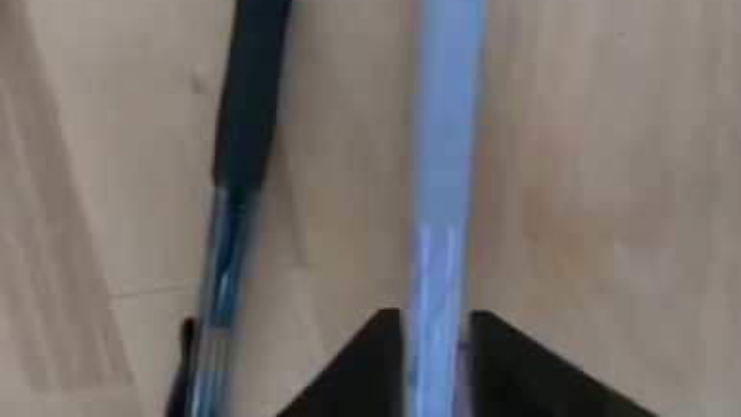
In a mirrored copy of the camera image, which side of the black-grip pen @ 242,129 would the pale purple pen @ 448,168 appear on: right or left?
A: right B: left
-> B
If you covered the half of the photo that doesn't show the black-grip pen @ 242,129, which half would stay visible, left or right?
A: right B: left
-> B
